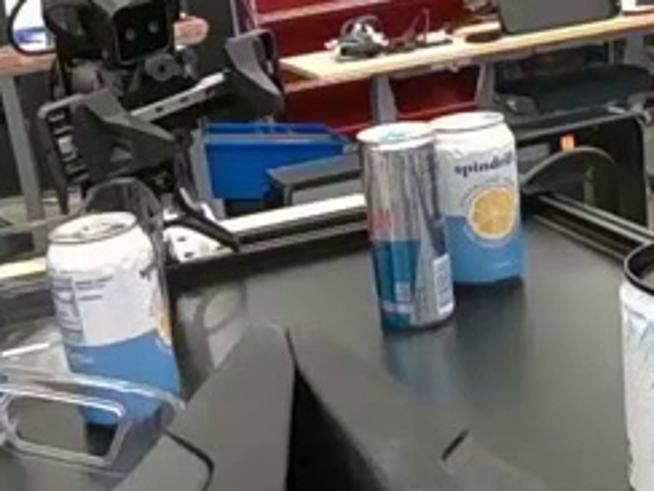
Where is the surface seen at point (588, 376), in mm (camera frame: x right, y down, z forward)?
(149, 76, 539)

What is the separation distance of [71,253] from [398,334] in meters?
0.241

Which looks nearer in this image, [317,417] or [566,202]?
[317,417]

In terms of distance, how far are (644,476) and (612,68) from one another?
11.478 feet

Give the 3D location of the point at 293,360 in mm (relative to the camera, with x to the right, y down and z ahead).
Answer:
(-4, 12, 95)

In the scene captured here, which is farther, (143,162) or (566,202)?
(566,202)

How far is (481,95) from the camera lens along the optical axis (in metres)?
3.550

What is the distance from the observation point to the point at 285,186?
2.520 m

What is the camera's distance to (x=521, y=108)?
3.467 meters

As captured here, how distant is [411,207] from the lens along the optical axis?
0.599 meters

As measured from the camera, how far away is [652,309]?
0.245 metres

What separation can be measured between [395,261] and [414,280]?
0.71 inches

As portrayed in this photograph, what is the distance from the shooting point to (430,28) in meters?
3.897

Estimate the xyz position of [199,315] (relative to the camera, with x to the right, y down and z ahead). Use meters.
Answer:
(-0.105, 0.056, 0.702)

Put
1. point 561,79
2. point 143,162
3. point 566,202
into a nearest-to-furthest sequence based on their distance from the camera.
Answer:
point 143,162
point 566,202
point 561,79

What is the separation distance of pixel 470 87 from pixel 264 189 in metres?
1.154

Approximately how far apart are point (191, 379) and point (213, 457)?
0.528m

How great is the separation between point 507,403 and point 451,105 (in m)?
3.219

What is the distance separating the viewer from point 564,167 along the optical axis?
0.858 metres

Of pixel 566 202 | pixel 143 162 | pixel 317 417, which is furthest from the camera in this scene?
pixel 566 202

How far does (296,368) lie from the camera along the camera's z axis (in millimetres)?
93

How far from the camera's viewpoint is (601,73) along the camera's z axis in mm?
3522
